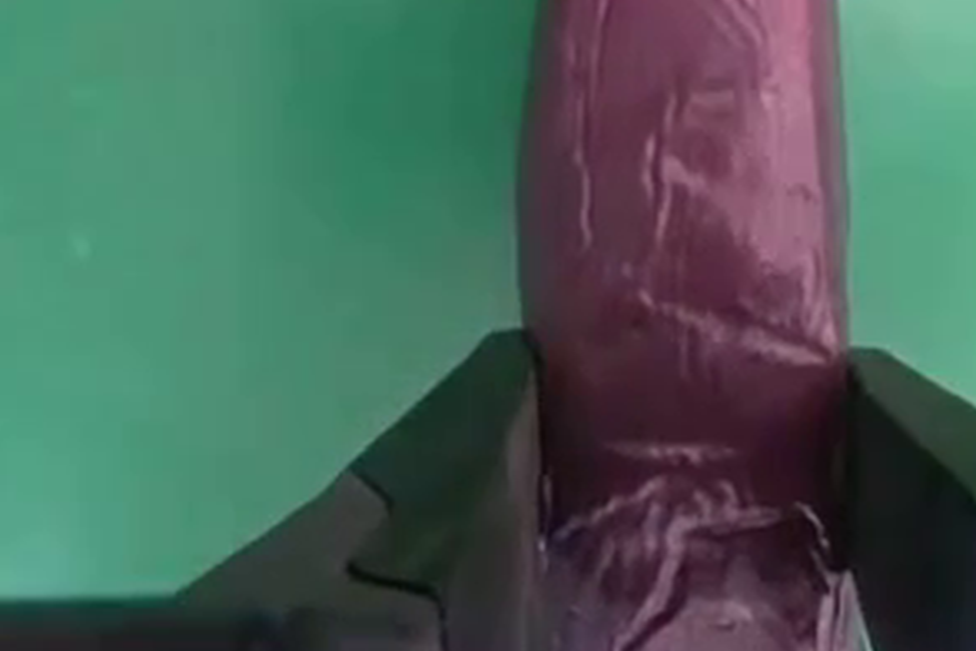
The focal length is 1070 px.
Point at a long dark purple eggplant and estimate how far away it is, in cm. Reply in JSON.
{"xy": [682, 97], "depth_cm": 9.3}
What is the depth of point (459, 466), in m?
0.075
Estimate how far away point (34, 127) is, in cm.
13.8
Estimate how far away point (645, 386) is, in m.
0.093
